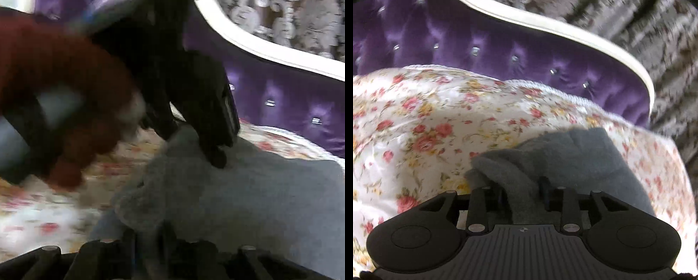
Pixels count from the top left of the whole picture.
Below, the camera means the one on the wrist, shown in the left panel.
Tell me if the spot at (x=264, y=0) is beyond 30 cm from the camera. Reply YES or NO. -> YES
the spot at (x=70, y=211) vs the spot at (x=276, y=95), which is further away -> The spot at (x=276, y=95)
I want to know how far the spot at (x=4, y=3) is from the camera. -> 55.5 cm
Give the depth of the spot at (x=280, y=5) relative to the camera. -> 48.2 cm
Camera distance of the spot at (x=207, y=127)? -> 18.4 cm
How far is the spot at (x=255, y=89) from where the picture was taken? -> 48.1 cm
